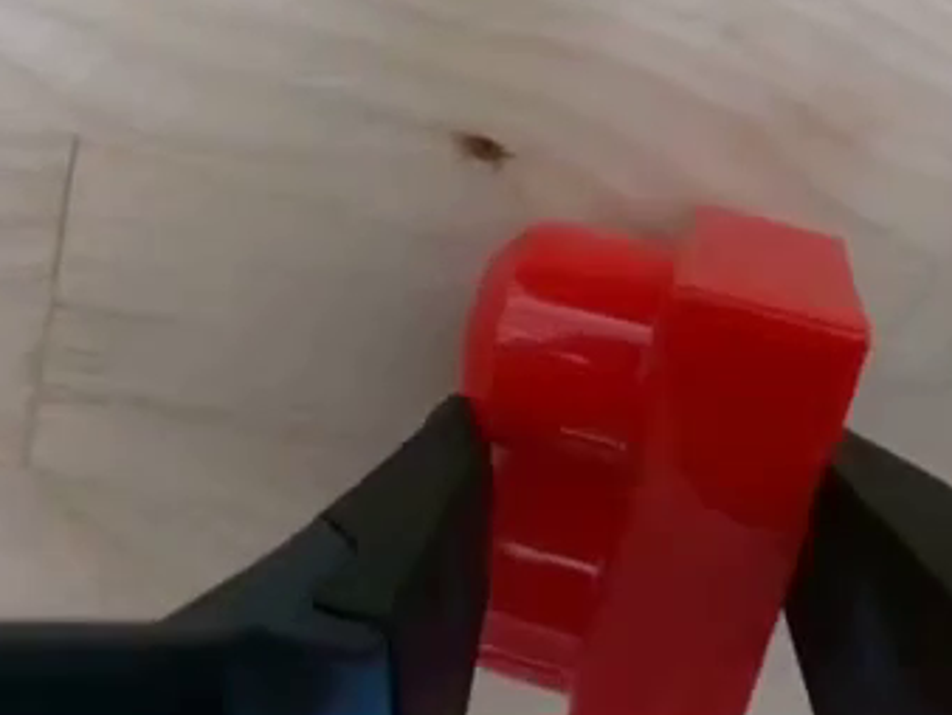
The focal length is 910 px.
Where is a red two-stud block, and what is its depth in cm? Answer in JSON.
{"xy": [666, 358], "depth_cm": 8.7}
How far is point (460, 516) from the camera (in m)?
0.079
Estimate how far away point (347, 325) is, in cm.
11.9
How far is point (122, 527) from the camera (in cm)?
12.8
